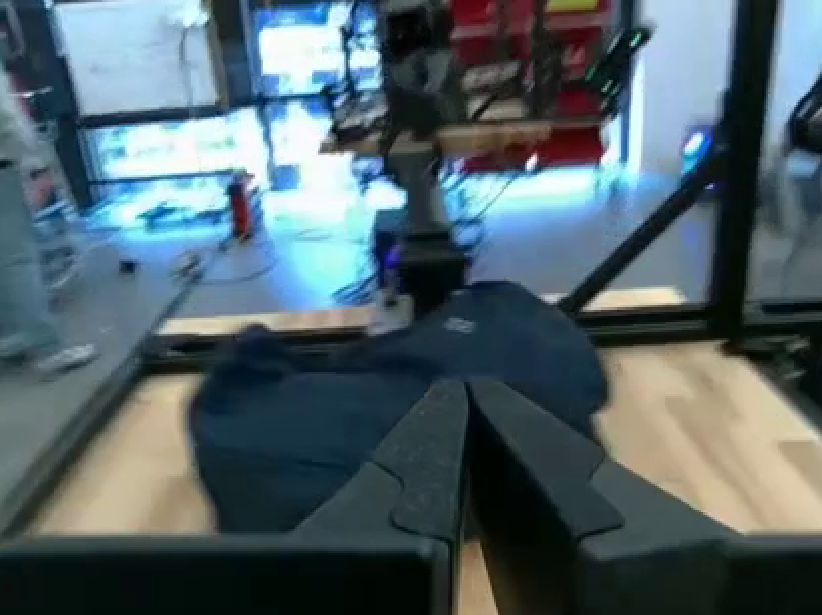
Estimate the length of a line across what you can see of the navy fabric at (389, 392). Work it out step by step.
Actual size ≈ 36.8 cm
Edges: (198, 450), (581, 334)
Apparent size = √((581 − 198)² + (450 − 334)²) = 400 px
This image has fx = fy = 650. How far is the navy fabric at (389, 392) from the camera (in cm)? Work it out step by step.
Depth = focal length × actual size / apparent size = 650 × 36.8 / 400 = 59.8 cm
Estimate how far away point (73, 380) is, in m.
2.759
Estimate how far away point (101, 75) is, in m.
4.550
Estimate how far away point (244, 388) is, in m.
0.624
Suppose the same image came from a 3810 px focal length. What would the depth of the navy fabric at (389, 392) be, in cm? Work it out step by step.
Depth = focal length × actual size / apparent size = 3810 × 36.8 / 400 = 350.5 cm
